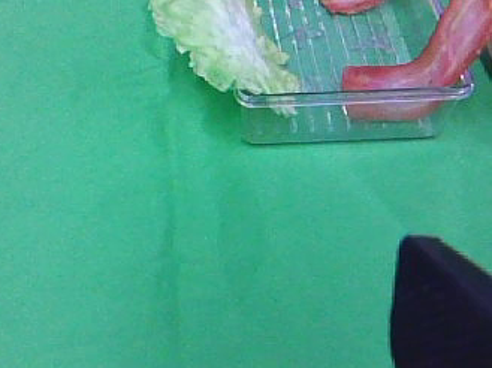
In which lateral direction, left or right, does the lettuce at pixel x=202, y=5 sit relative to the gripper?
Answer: right
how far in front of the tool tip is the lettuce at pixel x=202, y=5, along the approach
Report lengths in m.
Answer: 0.326
